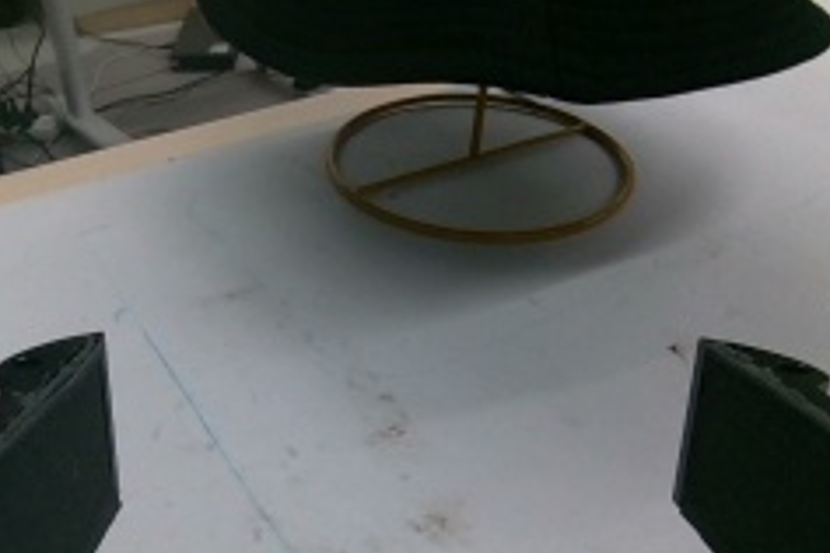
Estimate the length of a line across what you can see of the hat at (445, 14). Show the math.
Real size: about 23.5 cm
Opposite edges: (204, 14), (824, 14)
Size in pixels = 824 - 204 = 620 px
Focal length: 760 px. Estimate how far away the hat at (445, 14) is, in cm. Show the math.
Distance = focal length * real size / size in pixels = 760 * 23.5 / 620 = 28.8 cm
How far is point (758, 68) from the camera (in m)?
0.269
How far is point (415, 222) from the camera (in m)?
0.357
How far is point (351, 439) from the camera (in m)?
0.262
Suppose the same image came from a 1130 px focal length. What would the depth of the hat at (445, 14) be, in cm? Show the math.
Distance = focal length * real size / size in pixels = 1130 * 23.5 / 620 = 42.8 cm
